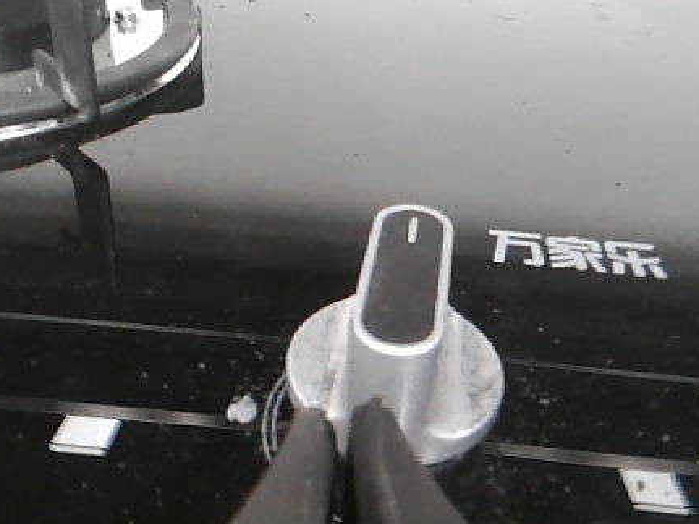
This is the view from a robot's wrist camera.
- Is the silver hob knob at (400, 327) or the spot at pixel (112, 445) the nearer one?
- That would be the silver hob knob at (400, 327).
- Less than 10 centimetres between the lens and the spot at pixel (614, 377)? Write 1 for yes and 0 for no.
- 0
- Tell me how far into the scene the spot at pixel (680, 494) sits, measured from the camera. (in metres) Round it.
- The camera is 0.16 metres from the spot at pixel (680, 494).
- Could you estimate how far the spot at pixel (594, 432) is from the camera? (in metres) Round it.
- Approximately 0.17 metres.
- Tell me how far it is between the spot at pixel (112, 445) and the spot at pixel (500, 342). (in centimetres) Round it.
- 9 centimetres
